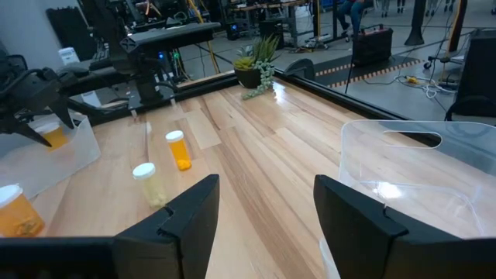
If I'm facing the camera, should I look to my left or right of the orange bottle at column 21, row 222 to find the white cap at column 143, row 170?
left

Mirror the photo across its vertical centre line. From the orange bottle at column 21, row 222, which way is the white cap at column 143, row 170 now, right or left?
left

